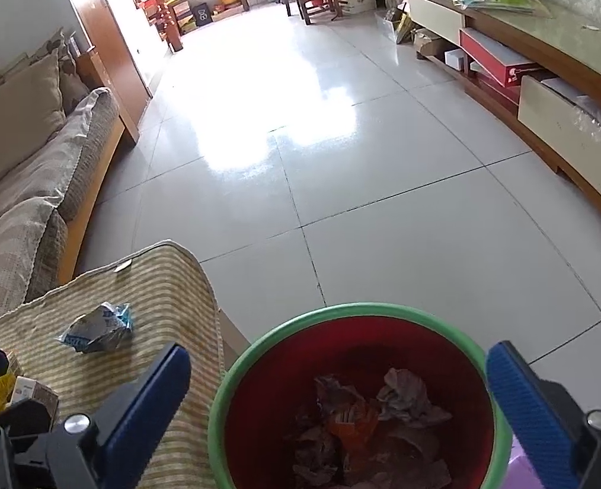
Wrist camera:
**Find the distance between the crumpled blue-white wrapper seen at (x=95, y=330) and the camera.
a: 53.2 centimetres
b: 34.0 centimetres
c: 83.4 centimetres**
b

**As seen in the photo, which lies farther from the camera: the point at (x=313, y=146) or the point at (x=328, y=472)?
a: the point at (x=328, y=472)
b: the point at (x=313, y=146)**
b

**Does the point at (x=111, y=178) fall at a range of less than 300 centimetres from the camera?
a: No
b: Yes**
b

